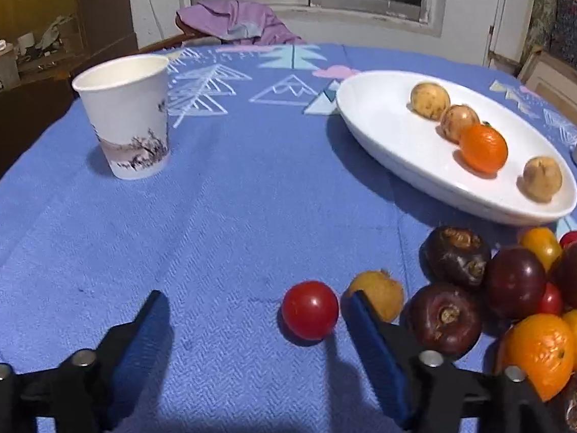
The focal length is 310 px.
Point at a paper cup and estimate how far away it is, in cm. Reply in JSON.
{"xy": [124, 92], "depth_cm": 17.8}
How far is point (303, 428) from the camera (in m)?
0.108
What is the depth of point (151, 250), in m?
0.178
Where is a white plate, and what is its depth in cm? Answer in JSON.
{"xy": [406, 143], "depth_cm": 25.3}
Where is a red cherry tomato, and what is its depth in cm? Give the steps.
Position in the image: (310, 310)
Opposite edges: (281, 311), (338, 311)
Apparent size = 338 - 281 = 57 px
Actual size ≈ 2.6 cm
Depth = focal length × actual size / apparent size = 310 × 2.6 / 57 = 14.1 cm
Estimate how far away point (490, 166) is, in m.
0.202
